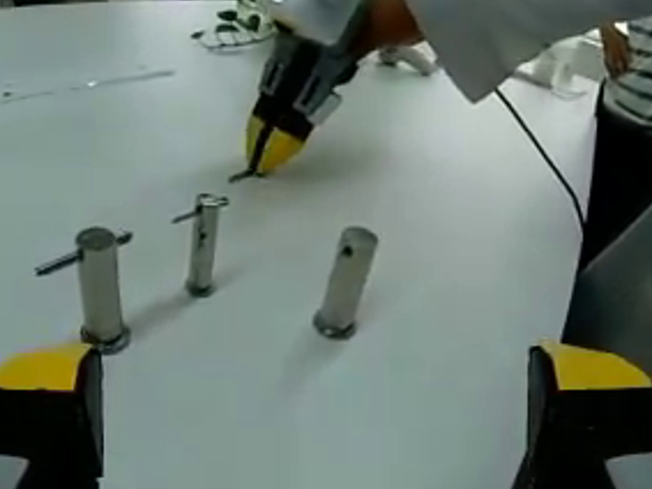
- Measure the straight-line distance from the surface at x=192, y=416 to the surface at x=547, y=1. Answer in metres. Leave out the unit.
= 0.368
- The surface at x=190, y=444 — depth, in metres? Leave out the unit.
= 0.202
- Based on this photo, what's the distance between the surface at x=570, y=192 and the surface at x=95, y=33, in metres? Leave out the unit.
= 0.838
